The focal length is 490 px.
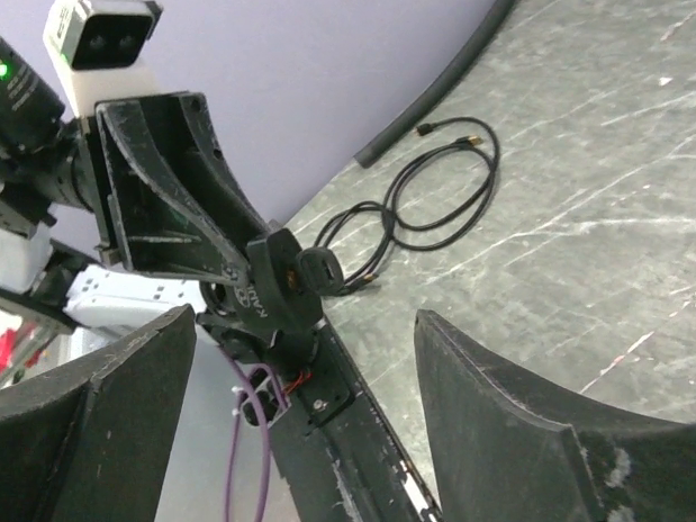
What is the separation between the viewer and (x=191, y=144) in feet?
0.963

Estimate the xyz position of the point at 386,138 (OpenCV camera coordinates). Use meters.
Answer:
(0.055, -0.181, 0.725)

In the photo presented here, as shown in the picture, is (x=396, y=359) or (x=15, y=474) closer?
(x=15, y=474)

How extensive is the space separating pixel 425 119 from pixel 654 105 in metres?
0.298

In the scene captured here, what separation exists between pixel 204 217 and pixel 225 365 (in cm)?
45.1

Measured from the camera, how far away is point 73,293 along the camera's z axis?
21.70 inches

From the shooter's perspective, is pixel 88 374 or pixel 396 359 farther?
pixel 396 359

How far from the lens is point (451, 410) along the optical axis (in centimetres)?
10.4

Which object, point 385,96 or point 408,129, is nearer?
point 408,129

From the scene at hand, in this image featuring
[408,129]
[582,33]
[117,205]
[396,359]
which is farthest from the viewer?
[408,129]

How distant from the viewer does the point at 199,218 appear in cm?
26.4

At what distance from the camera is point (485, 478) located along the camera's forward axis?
8.3cm

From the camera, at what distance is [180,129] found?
29.3 cm

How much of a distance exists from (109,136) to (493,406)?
0.833 ft

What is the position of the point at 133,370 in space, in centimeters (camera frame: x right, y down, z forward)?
(-4.4, 2.2, 9.7)

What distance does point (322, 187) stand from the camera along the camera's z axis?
32.11 inches

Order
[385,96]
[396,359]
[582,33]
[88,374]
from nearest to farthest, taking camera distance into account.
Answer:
[88,374]
[396,359]
[582,33]
[385,96]

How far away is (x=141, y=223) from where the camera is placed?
281mm

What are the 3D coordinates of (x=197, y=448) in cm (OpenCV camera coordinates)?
(-19.4, 24.0, 61.6)

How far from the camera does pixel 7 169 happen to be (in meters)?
0.322

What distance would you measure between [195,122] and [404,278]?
33.5 centimetres

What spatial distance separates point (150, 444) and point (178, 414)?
2.0 centimetres

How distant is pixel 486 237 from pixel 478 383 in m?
0.461
